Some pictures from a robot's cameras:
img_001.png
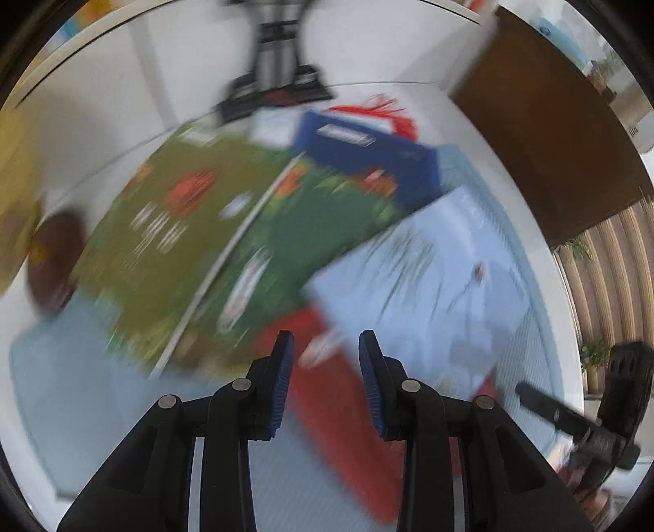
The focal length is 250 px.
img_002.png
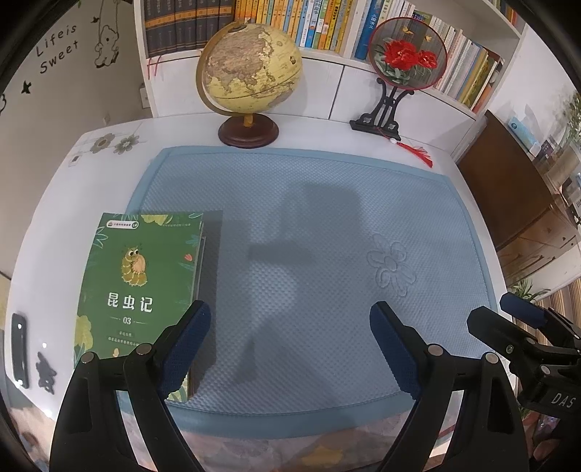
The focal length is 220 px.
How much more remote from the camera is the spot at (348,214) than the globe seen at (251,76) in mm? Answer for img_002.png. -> 102mm
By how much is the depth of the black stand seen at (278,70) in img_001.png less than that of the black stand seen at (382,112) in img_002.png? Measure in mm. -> 262mm
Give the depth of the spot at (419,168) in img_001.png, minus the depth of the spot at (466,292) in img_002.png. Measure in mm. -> -64mm
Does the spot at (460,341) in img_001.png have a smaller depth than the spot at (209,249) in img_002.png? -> Yes
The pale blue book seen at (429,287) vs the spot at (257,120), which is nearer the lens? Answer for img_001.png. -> The pale blue book seen at (429,287)
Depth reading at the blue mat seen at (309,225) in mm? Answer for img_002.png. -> 350mm
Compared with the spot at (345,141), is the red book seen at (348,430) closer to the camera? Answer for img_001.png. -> Yes
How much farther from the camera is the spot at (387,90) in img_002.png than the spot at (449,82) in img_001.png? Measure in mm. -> 79mm
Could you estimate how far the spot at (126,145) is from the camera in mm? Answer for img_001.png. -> 216mm
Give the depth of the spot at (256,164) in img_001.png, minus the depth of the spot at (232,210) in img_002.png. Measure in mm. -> -129mm
